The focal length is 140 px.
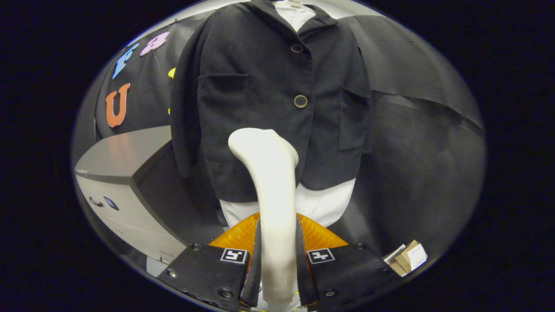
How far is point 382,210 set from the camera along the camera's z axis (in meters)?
0.454

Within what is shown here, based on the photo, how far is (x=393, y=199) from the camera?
0.410 m

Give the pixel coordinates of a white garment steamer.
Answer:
(271, 190)

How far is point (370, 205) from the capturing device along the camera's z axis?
526 mm

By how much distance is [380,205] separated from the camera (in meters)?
0.470

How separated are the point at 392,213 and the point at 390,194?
0.101 m

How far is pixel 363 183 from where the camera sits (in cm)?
58.1

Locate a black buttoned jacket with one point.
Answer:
(269,99)

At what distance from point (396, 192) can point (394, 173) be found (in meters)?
0.087

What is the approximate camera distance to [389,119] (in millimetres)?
414

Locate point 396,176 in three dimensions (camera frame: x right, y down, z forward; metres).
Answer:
(0.458, 0.079, 0.406)

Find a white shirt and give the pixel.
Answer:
[323,206]

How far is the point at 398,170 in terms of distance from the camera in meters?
0.401

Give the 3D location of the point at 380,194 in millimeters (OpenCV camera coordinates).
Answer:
(437, 182, 478)

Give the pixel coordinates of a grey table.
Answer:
[125,158]

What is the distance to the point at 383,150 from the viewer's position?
1.541 feet

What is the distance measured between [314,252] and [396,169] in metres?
0.556
